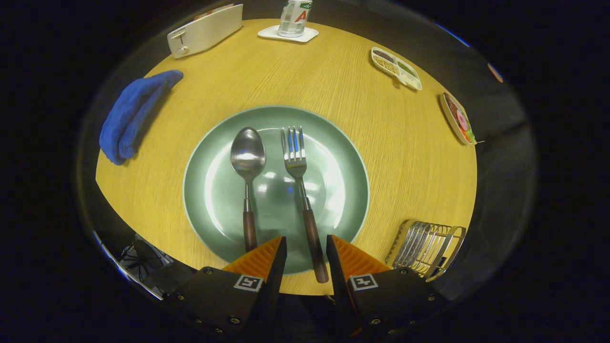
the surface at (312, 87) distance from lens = 20.4 centimetres.
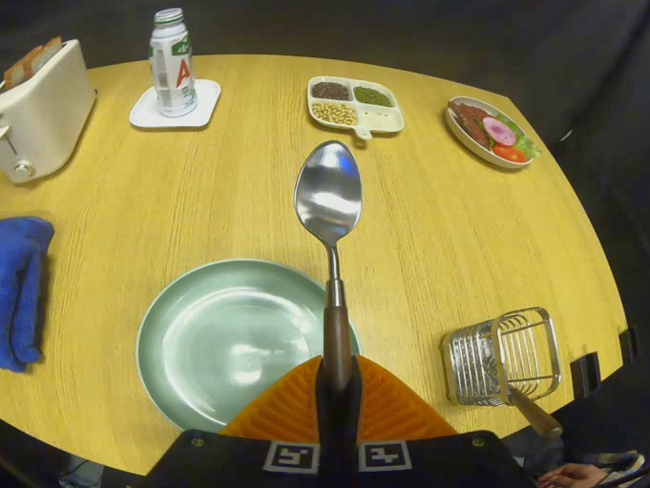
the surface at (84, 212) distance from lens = 28.6 centimetres.
